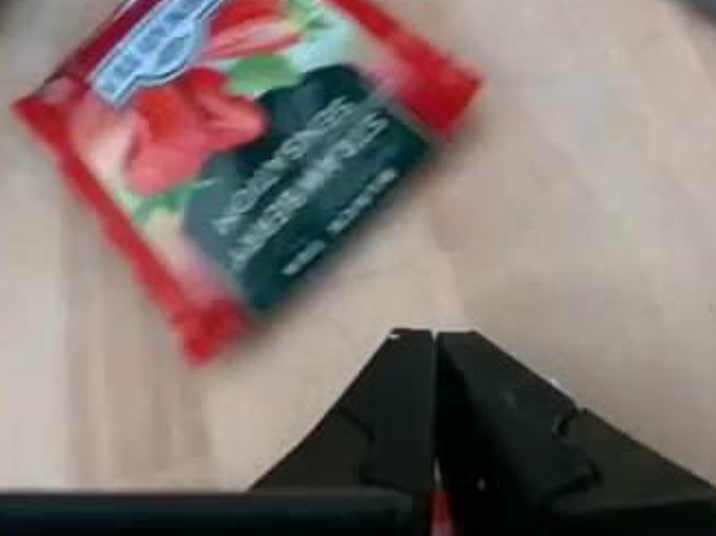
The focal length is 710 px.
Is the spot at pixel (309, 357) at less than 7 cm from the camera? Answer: No
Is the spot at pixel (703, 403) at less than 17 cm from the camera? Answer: Yes
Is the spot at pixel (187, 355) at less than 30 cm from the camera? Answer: Yes
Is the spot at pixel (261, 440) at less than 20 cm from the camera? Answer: Yes
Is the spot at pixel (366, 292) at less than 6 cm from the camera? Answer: No
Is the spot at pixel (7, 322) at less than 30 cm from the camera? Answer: Yes
